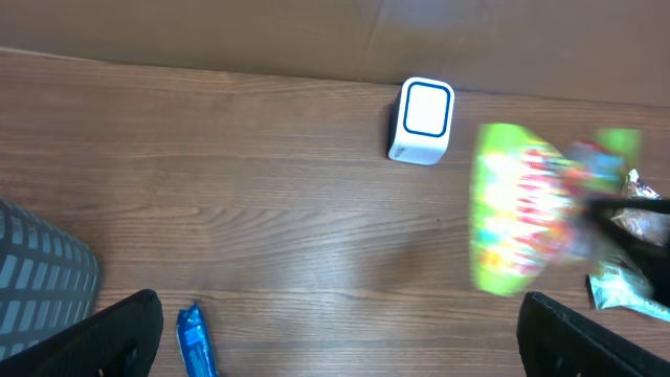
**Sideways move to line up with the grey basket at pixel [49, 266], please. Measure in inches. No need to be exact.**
Left by 11in

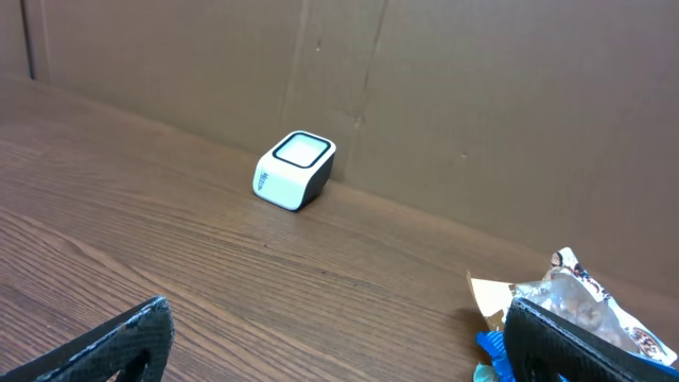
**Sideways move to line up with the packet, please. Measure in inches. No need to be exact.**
Right by 10in

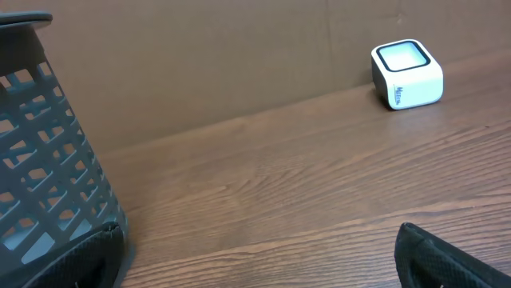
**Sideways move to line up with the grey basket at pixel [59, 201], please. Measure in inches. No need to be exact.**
Left by 7in

